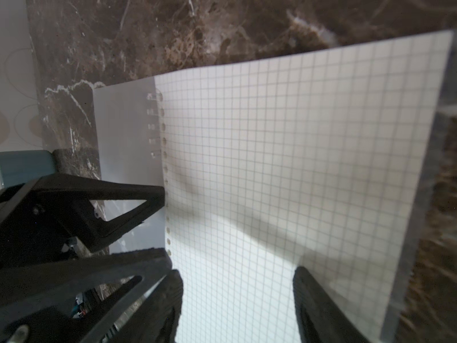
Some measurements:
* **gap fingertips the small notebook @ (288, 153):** 2.5 inches
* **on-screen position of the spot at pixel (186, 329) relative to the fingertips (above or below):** below
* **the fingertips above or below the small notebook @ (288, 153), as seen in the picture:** below
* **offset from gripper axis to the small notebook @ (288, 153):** 1.0 inches to the right and 2.1 inches up
